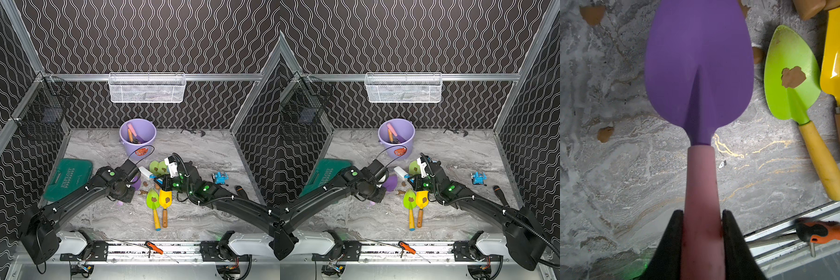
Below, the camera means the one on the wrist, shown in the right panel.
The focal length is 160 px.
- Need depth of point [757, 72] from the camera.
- Looks like 18.9 centimetres.
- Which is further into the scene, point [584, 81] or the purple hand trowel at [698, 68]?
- I'd go with point [584, 81].
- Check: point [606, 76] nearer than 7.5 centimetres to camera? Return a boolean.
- false
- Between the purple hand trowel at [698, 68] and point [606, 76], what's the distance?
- The distance is about 13.9 centimetres.
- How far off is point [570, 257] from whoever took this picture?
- Point [570, 257] sits about 25.7 centimetres away.
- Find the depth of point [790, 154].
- Point [790, 154] sits about 21.9 centimetres away.
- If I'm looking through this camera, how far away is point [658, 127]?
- I'd say 20.3 centimetres.
